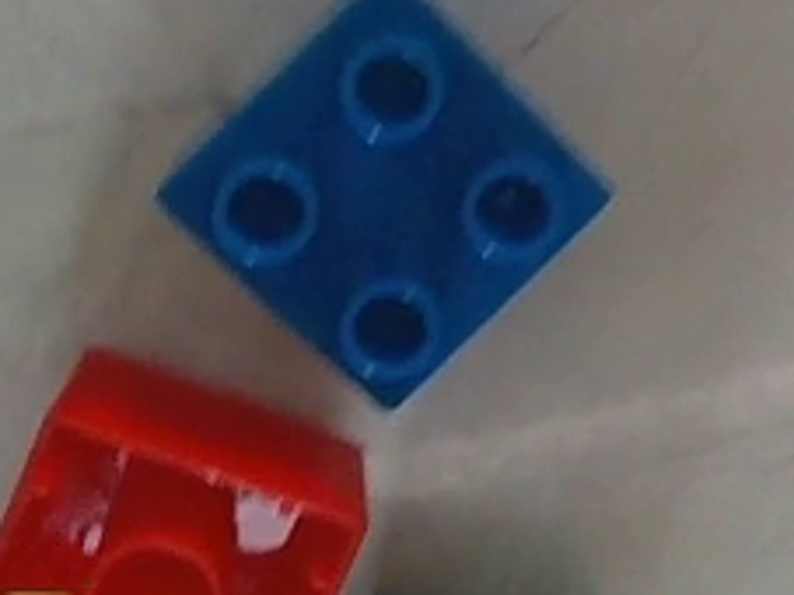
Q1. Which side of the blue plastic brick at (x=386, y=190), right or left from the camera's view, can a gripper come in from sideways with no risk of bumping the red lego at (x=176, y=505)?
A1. right

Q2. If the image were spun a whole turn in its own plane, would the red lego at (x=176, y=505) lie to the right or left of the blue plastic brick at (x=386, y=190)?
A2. left

